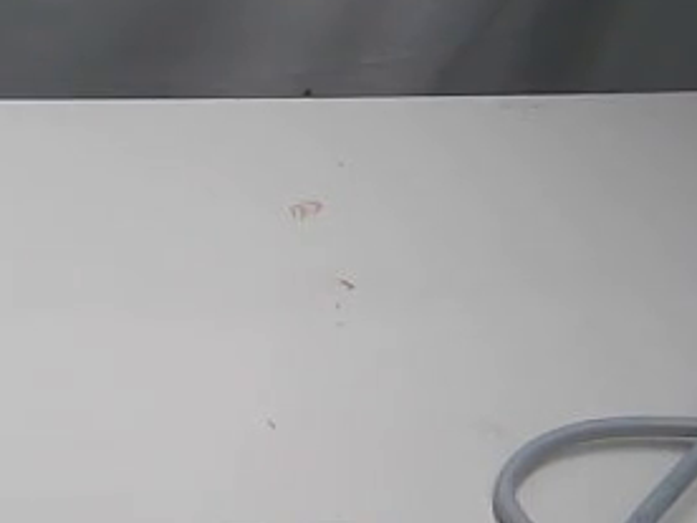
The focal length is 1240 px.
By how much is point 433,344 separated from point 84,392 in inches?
5.27

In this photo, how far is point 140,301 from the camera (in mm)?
499

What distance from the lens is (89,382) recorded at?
17.69 inches

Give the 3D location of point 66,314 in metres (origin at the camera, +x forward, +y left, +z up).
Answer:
(0.489, 0.112, -0.021)

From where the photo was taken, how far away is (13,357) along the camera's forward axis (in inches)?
18.18

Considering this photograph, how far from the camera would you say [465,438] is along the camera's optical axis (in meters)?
0.43

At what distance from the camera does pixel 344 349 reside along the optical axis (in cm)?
47.4

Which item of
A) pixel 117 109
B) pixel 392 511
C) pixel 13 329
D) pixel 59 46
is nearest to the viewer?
pixel 392 511

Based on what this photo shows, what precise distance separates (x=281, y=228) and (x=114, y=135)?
0.13 meters

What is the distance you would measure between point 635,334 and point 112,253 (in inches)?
8.63

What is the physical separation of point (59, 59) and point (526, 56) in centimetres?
36.6

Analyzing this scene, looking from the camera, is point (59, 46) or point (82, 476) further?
point (59, 46)

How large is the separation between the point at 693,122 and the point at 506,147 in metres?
0.10

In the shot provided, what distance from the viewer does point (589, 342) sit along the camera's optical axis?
485 millimetres

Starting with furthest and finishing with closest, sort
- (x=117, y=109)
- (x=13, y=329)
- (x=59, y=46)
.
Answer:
(x=59, y=46) > (x=117, y=109) > (x=13, y=329)

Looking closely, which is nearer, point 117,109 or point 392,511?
point 392,511

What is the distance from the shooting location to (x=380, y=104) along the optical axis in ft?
2.25

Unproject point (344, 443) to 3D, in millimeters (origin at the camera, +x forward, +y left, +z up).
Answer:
(425, 1, -62)

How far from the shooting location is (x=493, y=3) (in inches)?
38.63

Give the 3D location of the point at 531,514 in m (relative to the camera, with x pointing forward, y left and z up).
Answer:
(0.395, -0.058, -0.080)

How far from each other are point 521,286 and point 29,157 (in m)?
0.25

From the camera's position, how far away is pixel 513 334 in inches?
19.23
